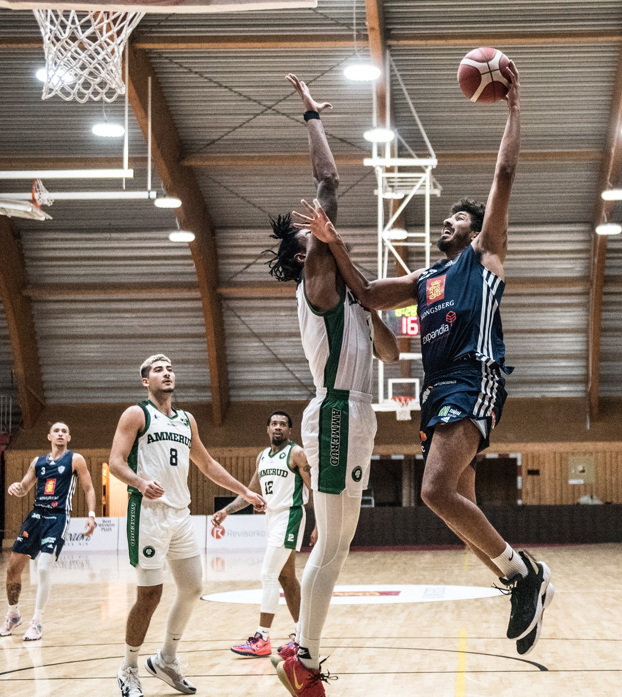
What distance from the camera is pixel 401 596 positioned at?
11412 mm

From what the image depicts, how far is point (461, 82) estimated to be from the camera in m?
4.87

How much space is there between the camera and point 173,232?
2131cm

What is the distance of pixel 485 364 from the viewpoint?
4.22 meters

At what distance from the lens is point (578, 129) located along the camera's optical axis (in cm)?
1929

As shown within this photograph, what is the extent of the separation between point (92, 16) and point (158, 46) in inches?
377

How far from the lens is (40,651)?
24.9 feet

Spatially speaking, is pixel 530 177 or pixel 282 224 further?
pixel 530 177

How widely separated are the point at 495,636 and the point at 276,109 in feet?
44.1

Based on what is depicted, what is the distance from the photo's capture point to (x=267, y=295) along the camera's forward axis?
23673 millimetres

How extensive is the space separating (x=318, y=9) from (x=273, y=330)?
10.4 m

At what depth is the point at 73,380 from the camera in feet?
84.8

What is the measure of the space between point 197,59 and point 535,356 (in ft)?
42.0

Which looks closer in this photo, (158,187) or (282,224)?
(282,224)

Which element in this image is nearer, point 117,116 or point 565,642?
point 565,642

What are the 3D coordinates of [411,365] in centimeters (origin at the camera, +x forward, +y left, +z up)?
(2447, -282, -49)

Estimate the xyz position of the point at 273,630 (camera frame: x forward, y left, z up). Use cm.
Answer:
(868, 37, -281)

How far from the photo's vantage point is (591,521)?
22.4 metres

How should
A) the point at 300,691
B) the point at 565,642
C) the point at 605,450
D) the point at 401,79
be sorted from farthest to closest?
the point at 605,450 → the point at 401,79 → the point at 565,642 → the point at 300,691

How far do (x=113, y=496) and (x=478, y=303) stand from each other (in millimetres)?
25717

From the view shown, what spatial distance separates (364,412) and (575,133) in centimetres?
1677

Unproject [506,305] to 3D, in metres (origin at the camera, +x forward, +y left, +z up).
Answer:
(24.03, -5.38, 1.18)

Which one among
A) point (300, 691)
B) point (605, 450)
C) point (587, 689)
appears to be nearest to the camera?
point (300, 691)
